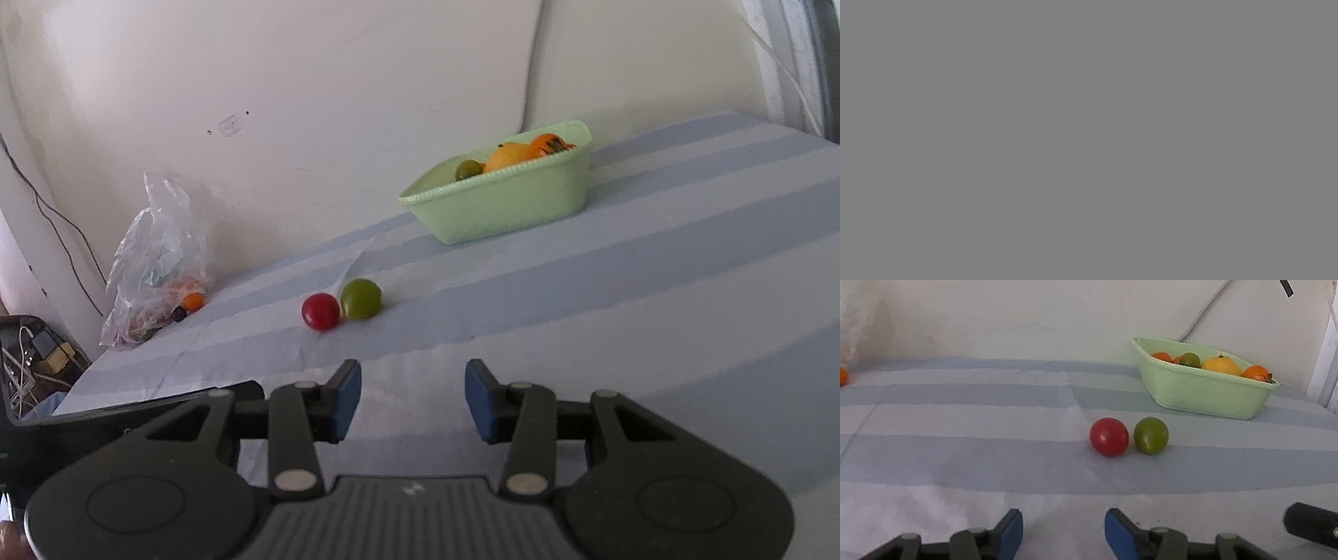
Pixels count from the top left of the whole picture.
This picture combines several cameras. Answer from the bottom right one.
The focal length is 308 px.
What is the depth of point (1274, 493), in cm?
21.1
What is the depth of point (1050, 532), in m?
0.169
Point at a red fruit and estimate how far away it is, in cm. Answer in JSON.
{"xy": [1109, 436], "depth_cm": 22.5}
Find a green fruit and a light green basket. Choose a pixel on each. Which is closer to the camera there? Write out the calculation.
Green fruit: pixel (1151, 435), depth ≈ 23.2 cm
Light green basket: pixel (1206, 394), depth ≈ 30.4 cm
Compare the depths: 23.2 < 30.4
Closer to the camera: green fruit
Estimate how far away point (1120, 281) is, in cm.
40.4
